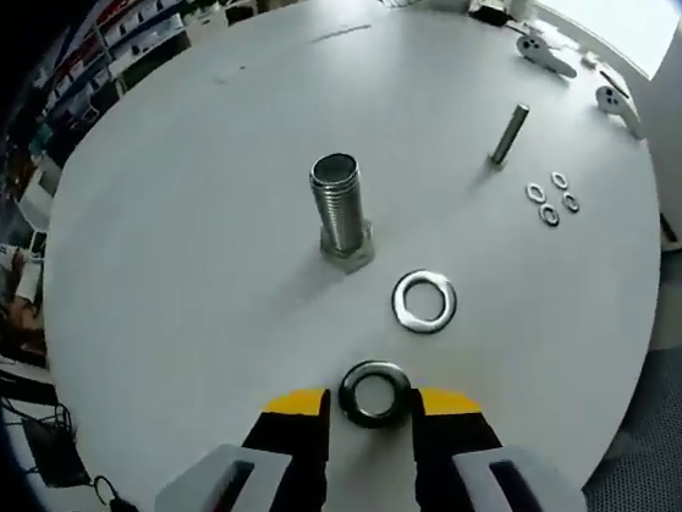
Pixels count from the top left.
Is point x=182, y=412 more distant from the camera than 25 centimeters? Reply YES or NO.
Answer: NO
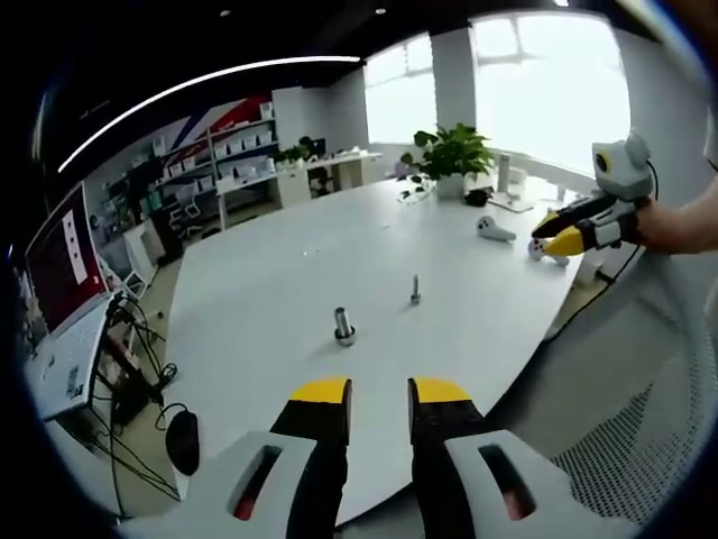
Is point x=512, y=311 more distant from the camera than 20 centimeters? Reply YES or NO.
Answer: YES
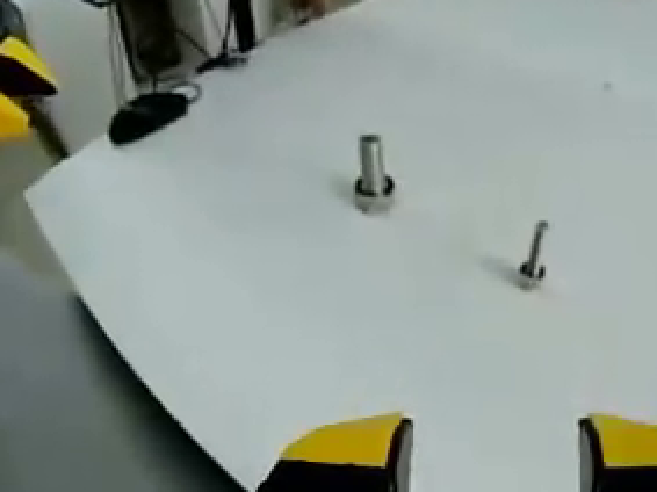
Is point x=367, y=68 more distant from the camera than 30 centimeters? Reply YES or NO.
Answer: YES
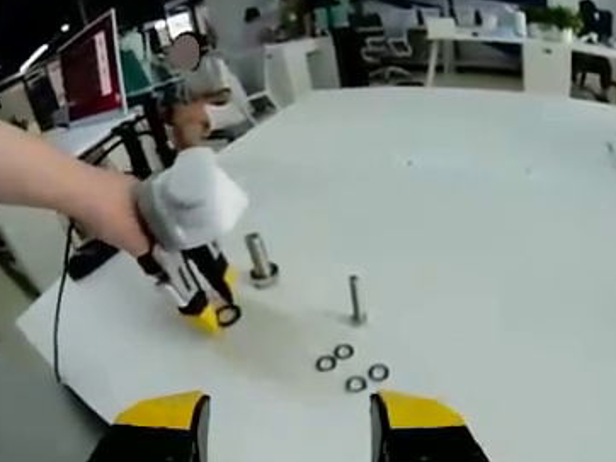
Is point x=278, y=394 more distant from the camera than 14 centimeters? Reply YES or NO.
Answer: YES
